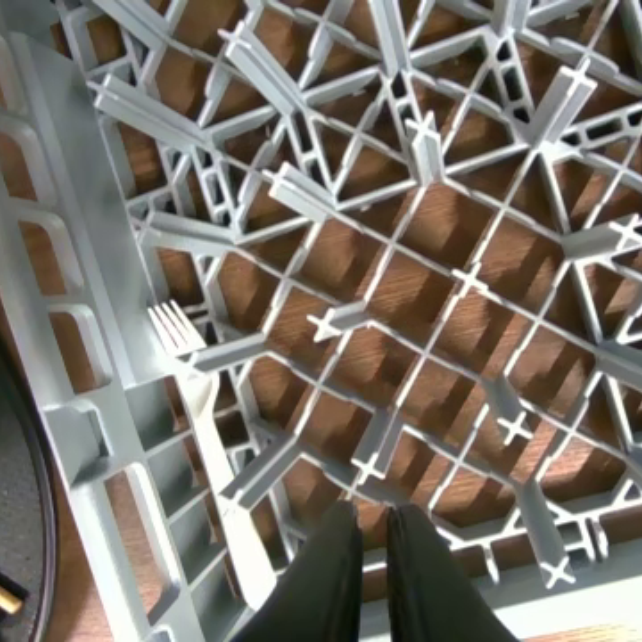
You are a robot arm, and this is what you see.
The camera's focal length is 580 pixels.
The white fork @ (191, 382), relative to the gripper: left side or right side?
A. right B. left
B
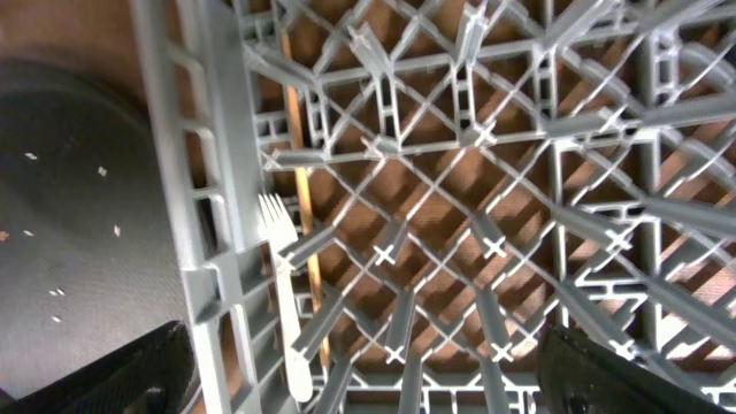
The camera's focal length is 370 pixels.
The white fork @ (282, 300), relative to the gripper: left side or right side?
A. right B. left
B
